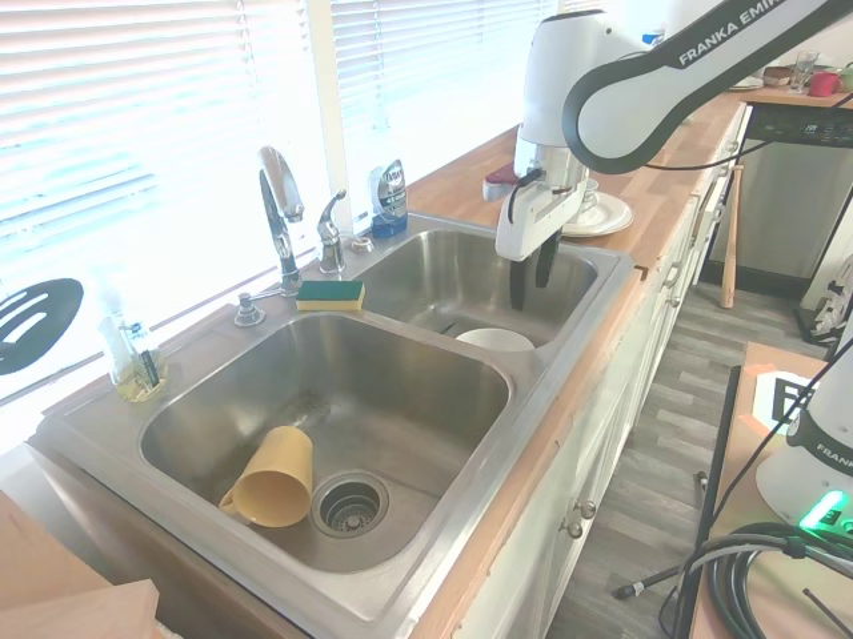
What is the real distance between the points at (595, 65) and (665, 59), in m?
0.12
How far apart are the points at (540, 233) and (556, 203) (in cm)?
5.4
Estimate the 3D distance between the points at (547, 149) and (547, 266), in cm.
20.6
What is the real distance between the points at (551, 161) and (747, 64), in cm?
21.7
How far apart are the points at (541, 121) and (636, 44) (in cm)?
11.8
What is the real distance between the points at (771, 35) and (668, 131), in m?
0.10
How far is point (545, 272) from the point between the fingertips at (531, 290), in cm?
4.1
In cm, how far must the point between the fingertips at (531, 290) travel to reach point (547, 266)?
4.5
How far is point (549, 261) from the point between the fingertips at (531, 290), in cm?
5.1
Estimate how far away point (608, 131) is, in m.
0.48
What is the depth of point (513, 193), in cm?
58.9
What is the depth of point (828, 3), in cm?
39.6
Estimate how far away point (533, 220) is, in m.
0.63
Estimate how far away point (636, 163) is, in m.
0.50
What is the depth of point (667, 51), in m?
0.45
